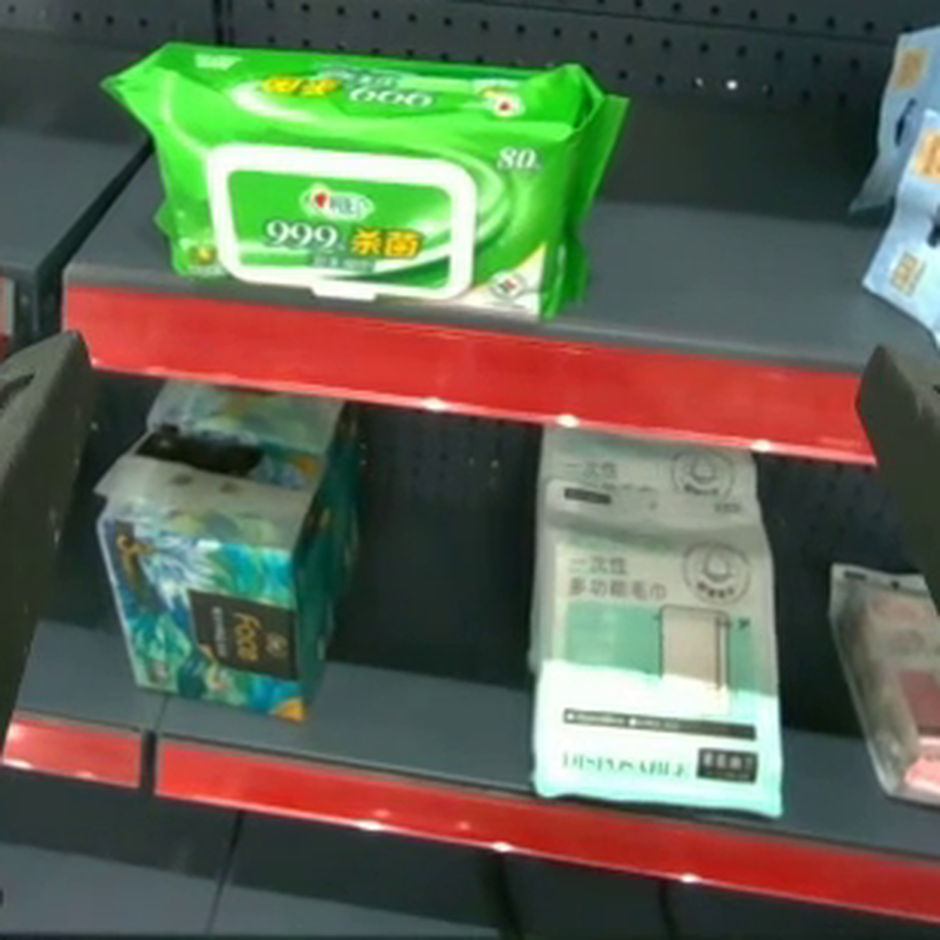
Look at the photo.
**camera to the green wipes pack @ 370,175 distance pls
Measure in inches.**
16in

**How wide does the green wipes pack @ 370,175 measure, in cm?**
10cm

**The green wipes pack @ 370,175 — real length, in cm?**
19cm

